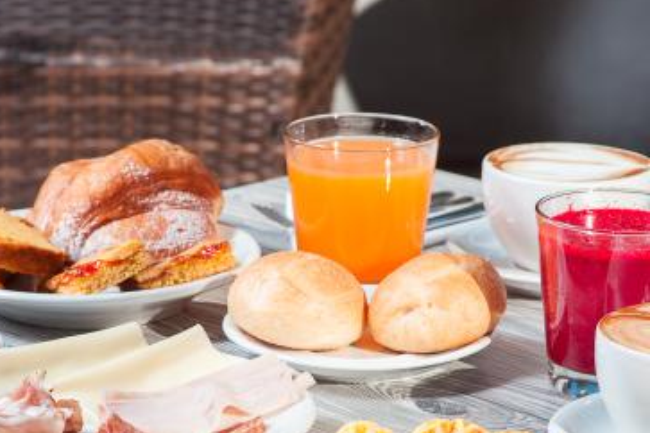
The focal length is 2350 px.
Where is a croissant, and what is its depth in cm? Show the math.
Location: (129, 201)
Edges: (31, 210), (221, 194)
Apparent size = √((221 - 31)² + (210 - 194)²) = 191 px
True size ≈ 11.0 cm
Depth = focal length · true size / apparent size = 2350 · 11.0 / 191 = 135.3 cm
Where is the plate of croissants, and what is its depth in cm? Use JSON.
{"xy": [88, 240], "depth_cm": 133.3}
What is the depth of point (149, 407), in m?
1.10
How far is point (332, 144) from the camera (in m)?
1.36
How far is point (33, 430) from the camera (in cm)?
106.7
